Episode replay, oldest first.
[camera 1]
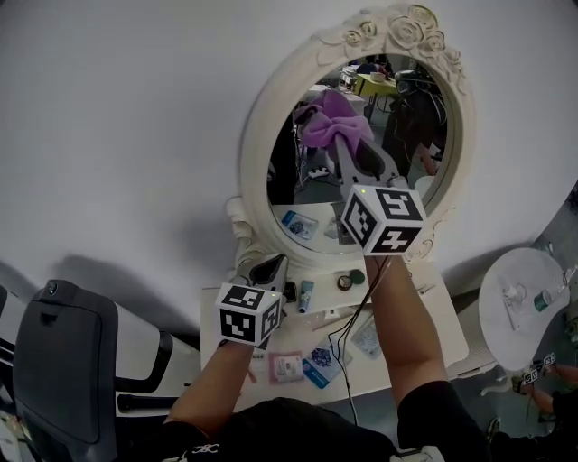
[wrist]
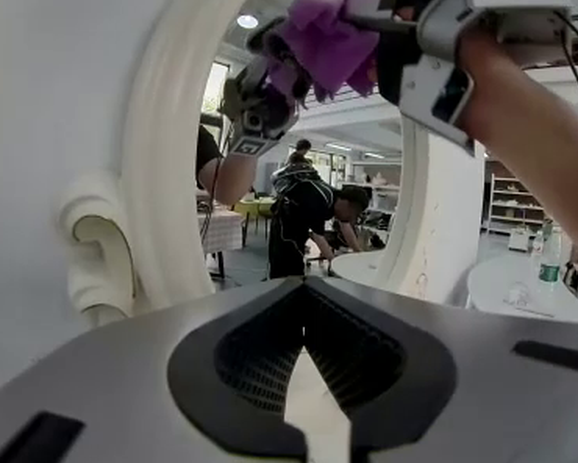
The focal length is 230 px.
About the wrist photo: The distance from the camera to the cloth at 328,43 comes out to 0.179m.
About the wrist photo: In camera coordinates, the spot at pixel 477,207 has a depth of 1.144m.
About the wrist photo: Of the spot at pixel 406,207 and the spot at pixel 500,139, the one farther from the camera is the spot at pixel 406,207.
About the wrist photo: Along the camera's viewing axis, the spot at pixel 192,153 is 0.152m out.
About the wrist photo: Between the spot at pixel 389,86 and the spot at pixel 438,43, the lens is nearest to the spot at pixel 438,43.
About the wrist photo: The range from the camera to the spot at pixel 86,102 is 0.126m.
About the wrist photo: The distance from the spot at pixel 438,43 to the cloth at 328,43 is 0.116m.
